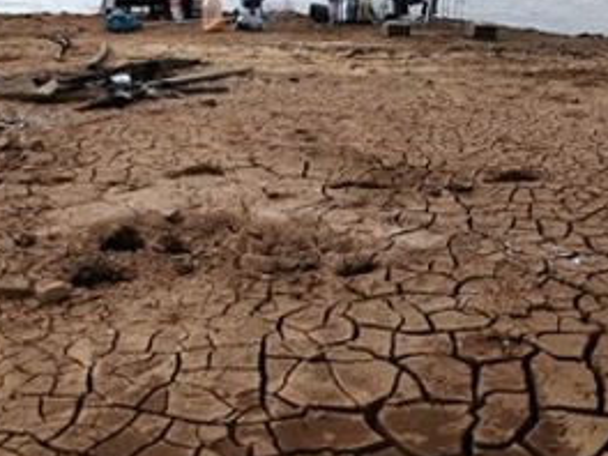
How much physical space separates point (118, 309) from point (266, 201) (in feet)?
5.03

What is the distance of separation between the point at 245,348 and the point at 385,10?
9253mm

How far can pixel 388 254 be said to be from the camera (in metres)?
4.54

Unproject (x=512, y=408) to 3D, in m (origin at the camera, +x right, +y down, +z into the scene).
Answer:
(0.82, 0.71, 3.33)

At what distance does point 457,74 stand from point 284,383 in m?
5.84

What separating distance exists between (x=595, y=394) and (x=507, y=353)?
1.35 feet

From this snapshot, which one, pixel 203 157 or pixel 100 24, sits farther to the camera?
pixel 100 24

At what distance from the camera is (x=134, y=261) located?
14.7 ft

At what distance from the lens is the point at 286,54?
381 inches

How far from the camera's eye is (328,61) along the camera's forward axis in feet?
30.5

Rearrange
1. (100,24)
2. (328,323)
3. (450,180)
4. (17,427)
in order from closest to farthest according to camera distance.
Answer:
(17,427) → (328,323) → (450,180) → (100,24)

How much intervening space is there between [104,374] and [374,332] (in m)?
1.21

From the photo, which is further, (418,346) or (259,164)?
(259,164)

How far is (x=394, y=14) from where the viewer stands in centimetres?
1193

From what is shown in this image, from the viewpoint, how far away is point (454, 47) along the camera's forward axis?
10314 mm

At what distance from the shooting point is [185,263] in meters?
4.45

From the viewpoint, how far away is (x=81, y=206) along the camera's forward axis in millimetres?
5174

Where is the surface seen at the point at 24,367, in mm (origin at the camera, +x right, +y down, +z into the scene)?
(-1209, 602, 3578)

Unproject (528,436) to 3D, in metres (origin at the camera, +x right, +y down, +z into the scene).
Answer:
(0.85, 0.79, 3.18)

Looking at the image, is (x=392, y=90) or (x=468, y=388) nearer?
(x=468, y=388)

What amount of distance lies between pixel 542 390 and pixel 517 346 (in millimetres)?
316

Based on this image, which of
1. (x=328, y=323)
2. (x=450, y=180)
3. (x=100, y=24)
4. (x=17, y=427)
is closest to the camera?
(x=17, y=427)

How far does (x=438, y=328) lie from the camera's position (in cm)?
386
